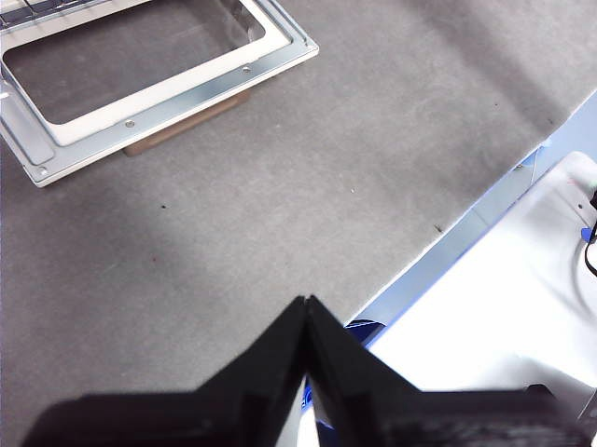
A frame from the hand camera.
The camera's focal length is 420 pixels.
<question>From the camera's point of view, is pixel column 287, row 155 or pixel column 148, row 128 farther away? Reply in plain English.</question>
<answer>It's pixel column 287, row 155.</answer>
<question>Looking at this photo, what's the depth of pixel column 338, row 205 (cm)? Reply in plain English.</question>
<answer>Its depth is about 42.3cm.</answer>
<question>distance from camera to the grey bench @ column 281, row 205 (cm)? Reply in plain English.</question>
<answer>Estimated at 40.7cm.</answer>
